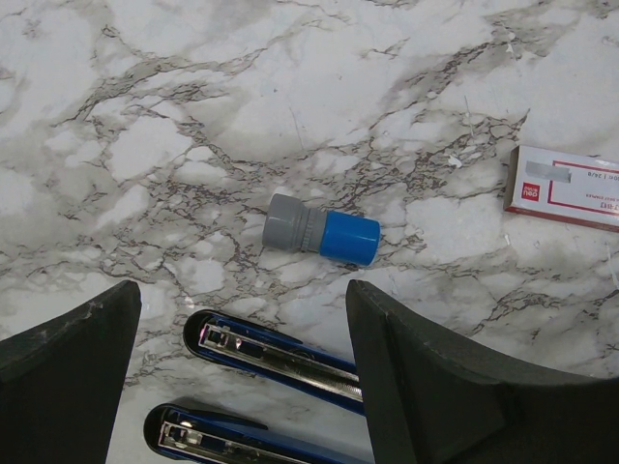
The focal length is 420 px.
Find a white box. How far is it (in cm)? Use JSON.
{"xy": [573, 188], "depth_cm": 24.3}
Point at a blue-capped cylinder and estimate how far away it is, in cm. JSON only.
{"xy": [337, 234], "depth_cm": 23.6}
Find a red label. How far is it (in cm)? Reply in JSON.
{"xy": [530, 188], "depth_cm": 24.5}
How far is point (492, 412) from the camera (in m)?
0.058
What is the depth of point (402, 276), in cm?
25.4
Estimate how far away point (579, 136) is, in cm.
25.8
